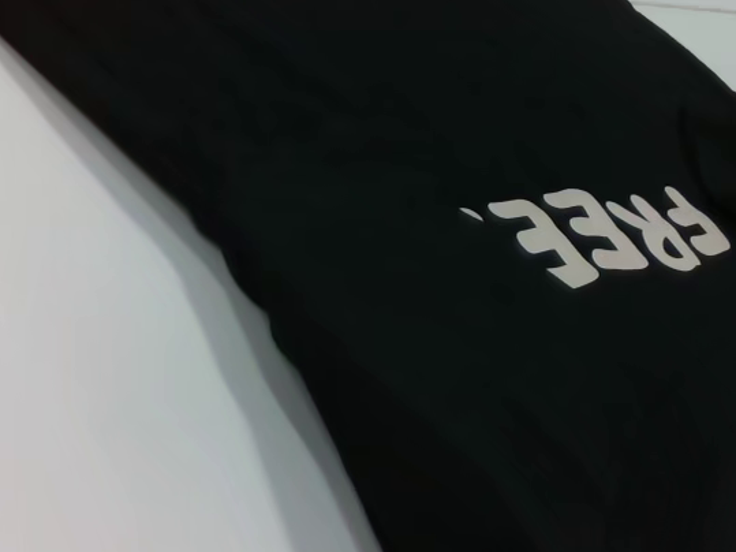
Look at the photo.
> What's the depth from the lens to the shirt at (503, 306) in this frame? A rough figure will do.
32 centimeters
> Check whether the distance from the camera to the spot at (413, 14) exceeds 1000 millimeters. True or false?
False
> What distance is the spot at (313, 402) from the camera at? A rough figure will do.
27 centimeters
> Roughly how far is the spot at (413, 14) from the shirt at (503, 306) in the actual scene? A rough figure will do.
23 centimeters
